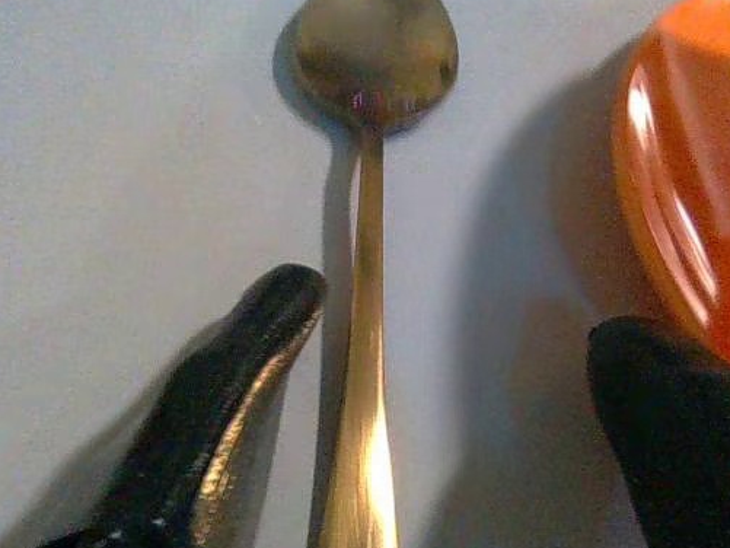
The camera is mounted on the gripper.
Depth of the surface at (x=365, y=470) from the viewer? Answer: about 9.0 centimetres
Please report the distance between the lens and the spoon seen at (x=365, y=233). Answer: about 11.5 centimetres
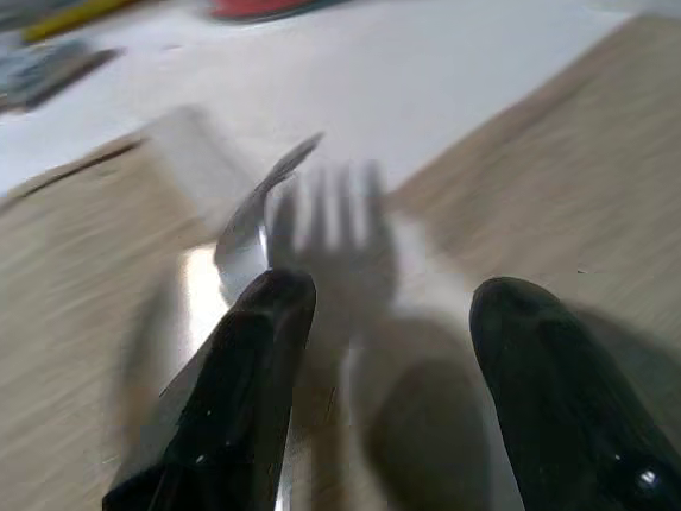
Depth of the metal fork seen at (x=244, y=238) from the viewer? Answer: about 14.4 centimetres
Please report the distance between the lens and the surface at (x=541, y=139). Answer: about 13.8 centimetres
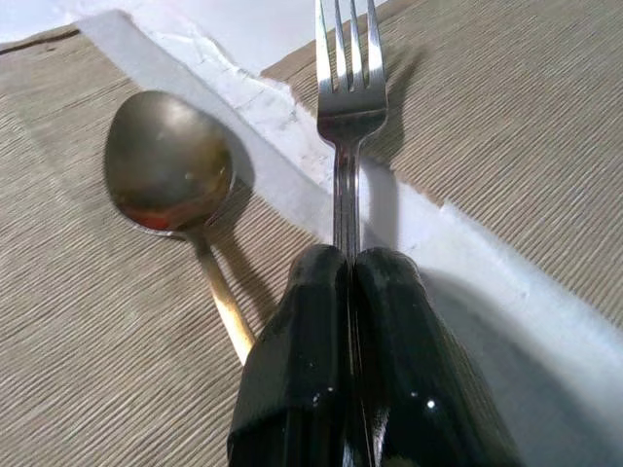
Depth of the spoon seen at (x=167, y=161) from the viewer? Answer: about 13.3 centimetres
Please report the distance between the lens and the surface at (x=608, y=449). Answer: about 8.7 centimetres
